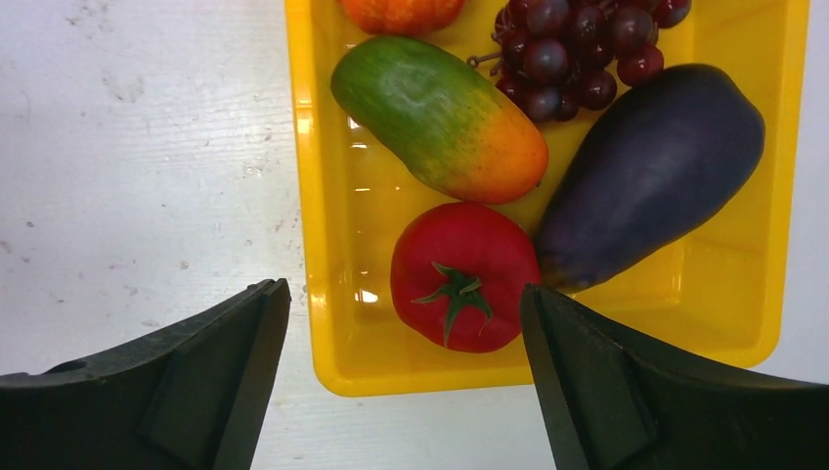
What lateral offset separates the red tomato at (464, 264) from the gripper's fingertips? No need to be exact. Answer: 3 cm right.
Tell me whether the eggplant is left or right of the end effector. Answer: Right.
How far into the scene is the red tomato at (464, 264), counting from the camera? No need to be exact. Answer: Around 21 cm.
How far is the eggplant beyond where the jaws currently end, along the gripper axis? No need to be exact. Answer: Around 7 cm.
